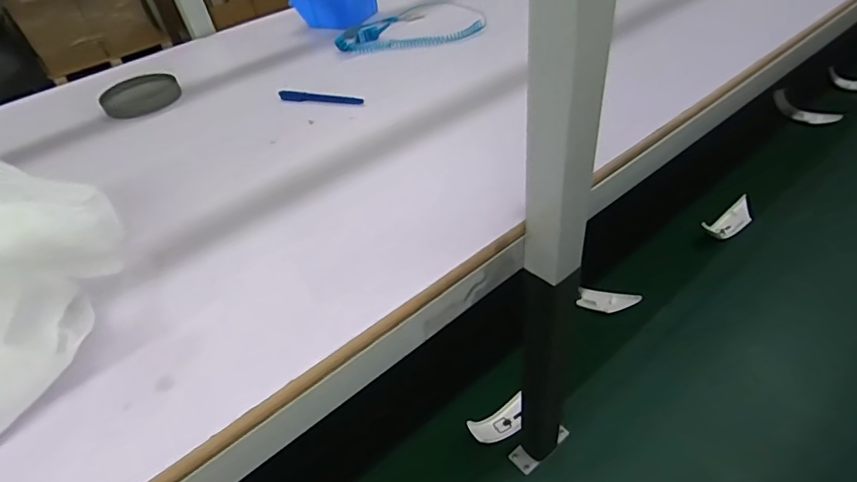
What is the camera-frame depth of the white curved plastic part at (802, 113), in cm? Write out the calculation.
Edges: (774, 92), (840, 121)
Real size across the view ~ 19.6 cm
Size in pixels = sqrt((840 - 774)**2 + (121 - 92)**2) = 72 px
Focal length ~ 480 px
Depth = focal length * real size / size in pixels = 480 * 19.6 / 72 = 130.7 cm
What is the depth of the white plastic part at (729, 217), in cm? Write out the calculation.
Edges: (702, 229), (748, 197)
Real size across the view ~ 12.3 cm
Size in pixels = sqrt((748 - 702)**2 + (229 - 197)**2) = 56 px
Depth = focal length * real size / size in pixels = 480 * 12.3 / 56 = 105.4 cm
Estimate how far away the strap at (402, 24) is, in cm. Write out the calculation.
Edges: (334, 40), (486, 20)
Real size across the view ~ 26.8 cm
Size in pixels = sqrt((486 - 334)**2 + (40 - 20)**2) = 153 px
Depth = focal length * real size / size in pixels = 480 * 26.8 / 153 = 84.1 cm
